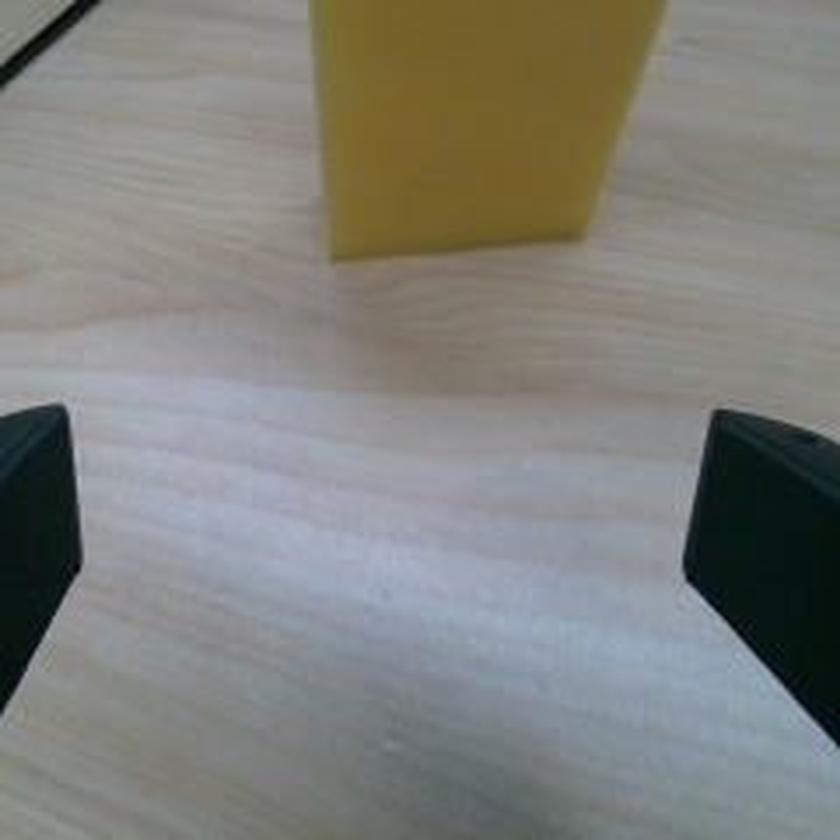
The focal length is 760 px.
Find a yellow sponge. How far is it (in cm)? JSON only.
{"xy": [474, 89], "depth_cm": 15.8}
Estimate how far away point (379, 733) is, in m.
0.14
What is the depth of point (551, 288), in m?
0.20
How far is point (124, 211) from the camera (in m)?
0.22
